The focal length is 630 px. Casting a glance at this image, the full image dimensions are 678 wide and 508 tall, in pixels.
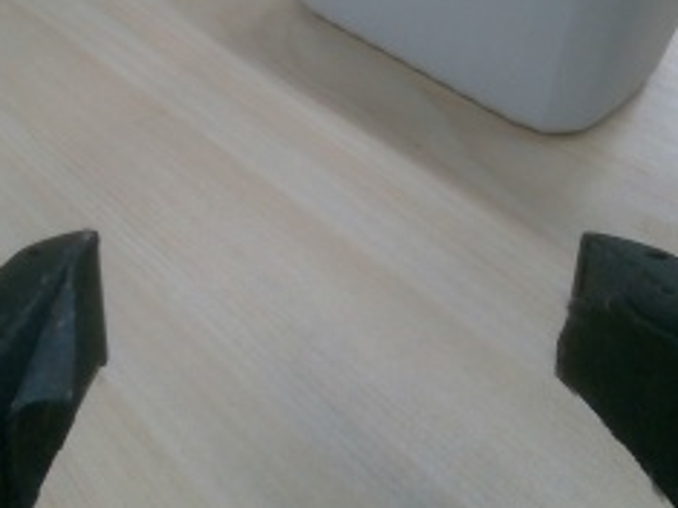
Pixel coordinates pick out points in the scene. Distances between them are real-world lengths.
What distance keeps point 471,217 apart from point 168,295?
0.318ft

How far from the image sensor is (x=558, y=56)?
189mm

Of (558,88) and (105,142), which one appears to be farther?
(105,142)

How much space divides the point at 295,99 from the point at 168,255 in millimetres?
80

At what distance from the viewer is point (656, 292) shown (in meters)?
0.084

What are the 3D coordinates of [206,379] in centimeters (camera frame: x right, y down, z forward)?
(-3.7, 3.5, 17.2)

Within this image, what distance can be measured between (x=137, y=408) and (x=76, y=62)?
0.159 meters

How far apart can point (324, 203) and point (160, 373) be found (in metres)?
0.075

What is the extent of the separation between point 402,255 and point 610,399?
10.4cm

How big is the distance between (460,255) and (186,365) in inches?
3.42

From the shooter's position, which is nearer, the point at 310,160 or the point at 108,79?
the point at 310,160

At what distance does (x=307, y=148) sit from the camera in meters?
0.220

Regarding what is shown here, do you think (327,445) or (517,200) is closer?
(327,445)

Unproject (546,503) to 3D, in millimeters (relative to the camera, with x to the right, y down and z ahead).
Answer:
(48, 58, 155)

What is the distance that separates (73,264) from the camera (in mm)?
84

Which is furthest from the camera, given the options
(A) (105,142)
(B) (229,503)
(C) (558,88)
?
(A) (105,142)

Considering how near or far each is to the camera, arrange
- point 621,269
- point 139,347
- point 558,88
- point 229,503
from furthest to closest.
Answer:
point 558,88 > point 139,347 > point 229,503 > point 621,269

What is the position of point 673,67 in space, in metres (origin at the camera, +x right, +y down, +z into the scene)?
(0.121, -0.068, 0.237)

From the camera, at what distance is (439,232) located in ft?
0.651

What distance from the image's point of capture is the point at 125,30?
26.3cm

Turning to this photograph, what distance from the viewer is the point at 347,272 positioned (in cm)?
19.1

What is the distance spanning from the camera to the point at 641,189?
0.206m

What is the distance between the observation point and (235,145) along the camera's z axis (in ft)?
0.727
